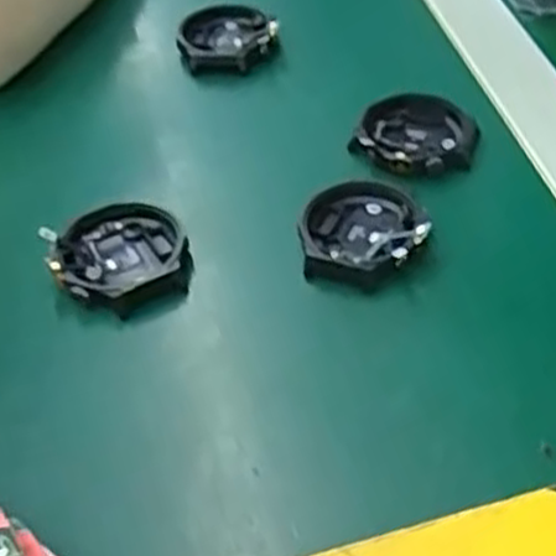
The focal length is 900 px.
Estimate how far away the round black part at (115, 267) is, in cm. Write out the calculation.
Opposite edges: (55, 281), (188, 238)
True size ~ 5.5 cm
Size in the image = sqrt((188 - 55)**2 + (281 - 238)**2) = 140 px
Depth = focal length * true size / size in the image = 900 * 5.5 / 140 = 35.4 cm
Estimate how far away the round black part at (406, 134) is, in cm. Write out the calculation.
Opposite edges: (348, 142), (478, 142)
True size ~ 5.9 cm
Size in the image = 478 - 348 = 130 px
Depth = focal length * true size / size in the image = 900 * 5.9 / 130 = 40.8 cm
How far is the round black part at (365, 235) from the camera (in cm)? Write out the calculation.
Opposite edges: (298, 232), (431, 232)
True size ~ 5.4 cm
Size in the image = 431 - 298 = 133 px
Depth = focal length * true size / size in the image = 900 * 5.4 / 133 = 36.5 cm
